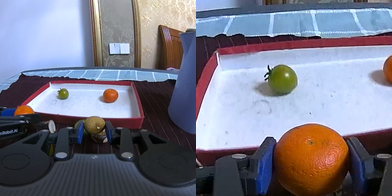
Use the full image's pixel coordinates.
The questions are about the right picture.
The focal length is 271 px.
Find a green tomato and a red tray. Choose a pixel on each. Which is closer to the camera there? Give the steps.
Green tomato: pixel (282, 79), depth ≈ 31.0 cm
Red tray: pixel (198, 105), depth ≈ 26.2 cm
Compare the depths: 26.2 < 31.0
Closer: red tray
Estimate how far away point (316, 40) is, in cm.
38.1
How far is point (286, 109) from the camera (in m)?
0.301
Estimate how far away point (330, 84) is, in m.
0.344
